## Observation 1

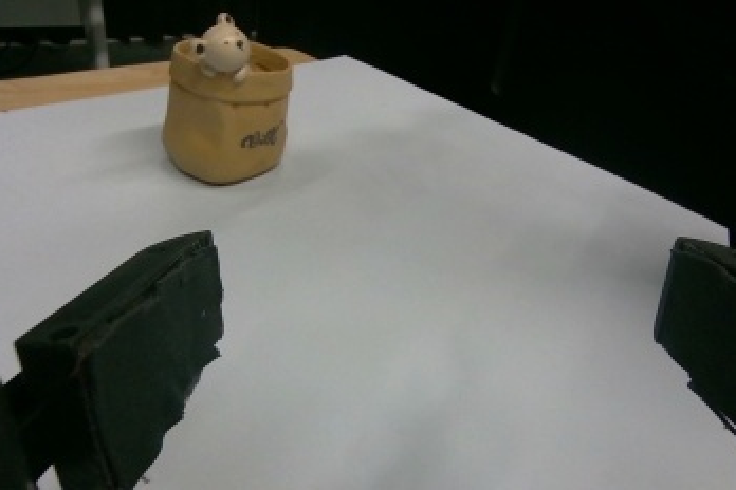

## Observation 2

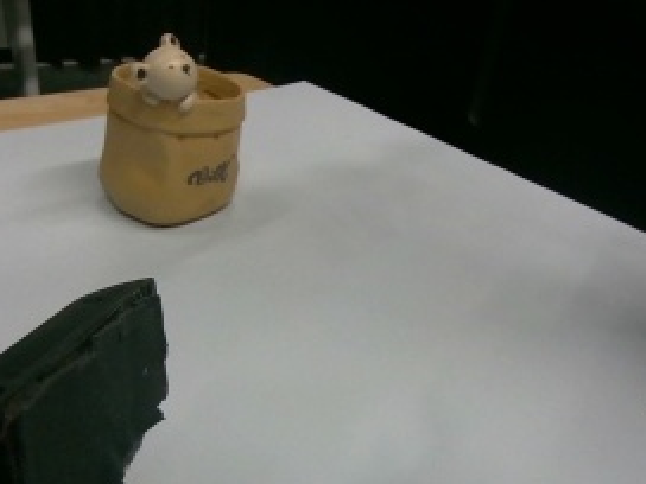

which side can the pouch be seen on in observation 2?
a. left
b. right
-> a.
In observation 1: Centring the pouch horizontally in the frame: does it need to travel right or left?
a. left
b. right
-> b.
